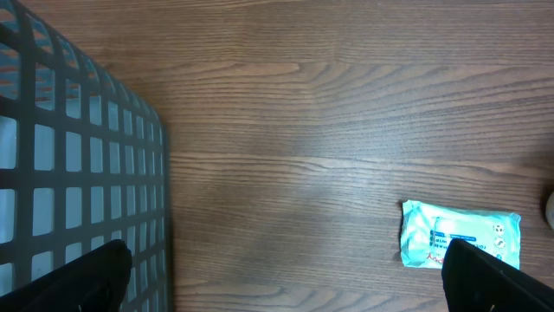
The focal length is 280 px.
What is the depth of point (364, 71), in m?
0.360
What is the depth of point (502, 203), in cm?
33.1
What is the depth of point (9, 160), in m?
0.141
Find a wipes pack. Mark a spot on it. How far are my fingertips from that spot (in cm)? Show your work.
Where the fingertips would meet: pixel (275, 256), depth ≈ 9.5 cm
Wipes pack: pixel (434, 224), depth ≈ 31.4 cm
Forward = object depth − fingertip depth = 31.4 − 9.5 = 21.9 cm
Right of the fingertips ≈ 17.6 cm
Down from the fingertips ≈ 4.3 cm
Distance = √(forward² + right² + down²) = √(21.9² + 17.6² + 4.3²) = 28.4 cm
